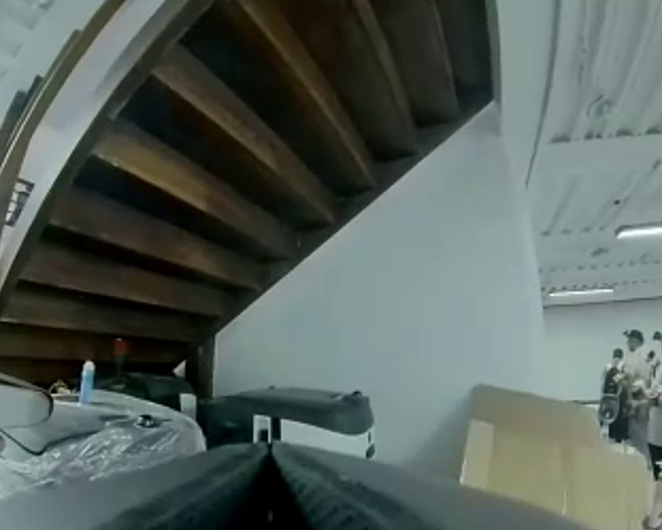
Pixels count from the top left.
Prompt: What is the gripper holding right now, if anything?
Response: Nothing that can be seen.

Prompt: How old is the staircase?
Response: I can't tell the staircase's age from a photo.

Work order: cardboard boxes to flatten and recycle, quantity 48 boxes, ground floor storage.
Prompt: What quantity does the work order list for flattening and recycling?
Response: 48 boxes

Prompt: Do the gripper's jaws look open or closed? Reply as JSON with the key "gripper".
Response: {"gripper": "closed"}

Prompt: Compute the depth of the spot at column 333, row 337 in camera coordinates. Use metres. Digits only.
Response: 1.63

Prompt: From where this photo was taken, how far away is the wooden staircase at column 228, row 109 (metres)? Digits only.
Response: 0.93

Prompt: Work out whether the spot at column 454, row 71 or the spot at column 194, row 356 is the more distant one.
Response: spot at column 194, row 356

